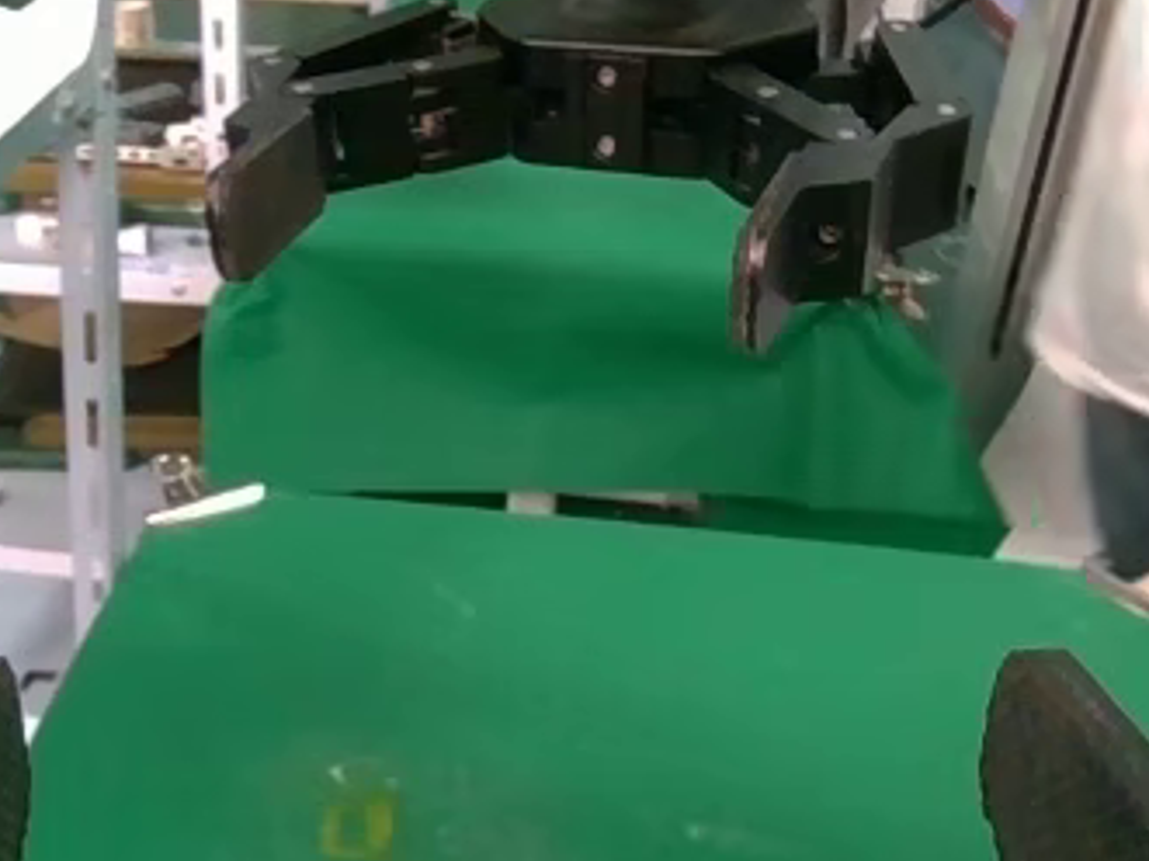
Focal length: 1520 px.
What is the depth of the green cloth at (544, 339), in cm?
134.6
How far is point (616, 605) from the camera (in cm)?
82.2
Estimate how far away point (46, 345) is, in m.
1.963
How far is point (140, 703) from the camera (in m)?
0.732
